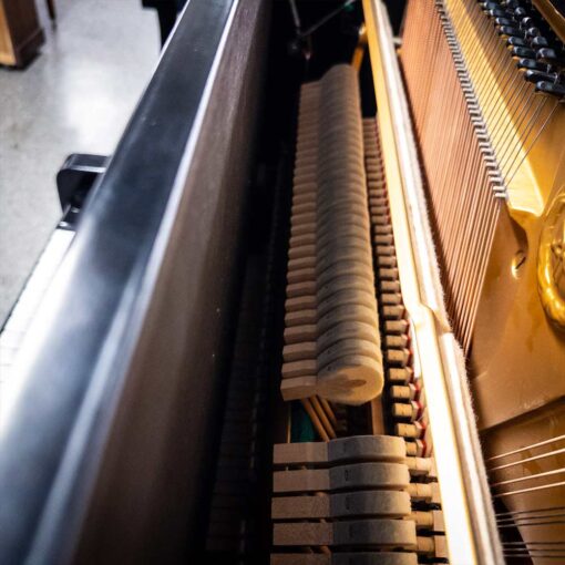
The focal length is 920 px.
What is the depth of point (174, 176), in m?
0.65
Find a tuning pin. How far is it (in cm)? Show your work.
Position in the image: (540, 76)
Endpoints: (524, 75), (556, 76)
Size in the image = sqrt((556 - 524)^2 + (76 - 75)^2) = 32 px
Physical size: about 2.6 cm
Distance from the camera = focal length * physical size / size in the image = 920 * 2.6 / 32 = 74.8 cm
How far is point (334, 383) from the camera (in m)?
0.86
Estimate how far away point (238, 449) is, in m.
0.98
